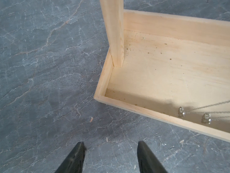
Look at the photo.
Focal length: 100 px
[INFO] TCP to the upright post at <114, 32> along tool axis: 0.067m
